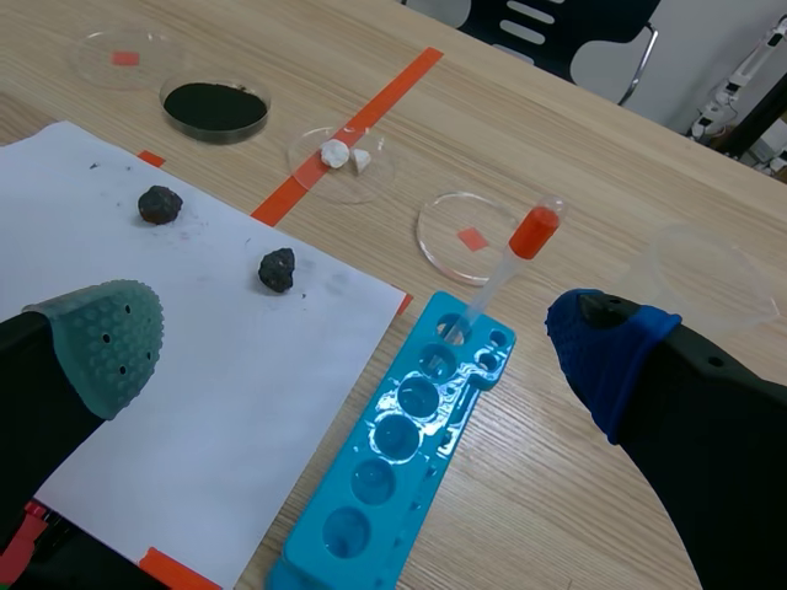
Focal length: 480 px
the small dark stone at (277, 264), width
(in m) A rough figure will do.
I'd put it at 0.02 m.
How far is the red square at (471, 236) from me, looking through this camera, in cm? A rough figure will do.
Estimated at 38 cm.
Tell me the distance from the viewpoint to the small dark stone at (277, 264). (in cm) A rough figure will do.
Somewhere near 31 cm.
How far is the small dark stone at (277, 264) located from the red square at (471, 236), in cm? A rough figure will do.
About 16 cm, straight-line.
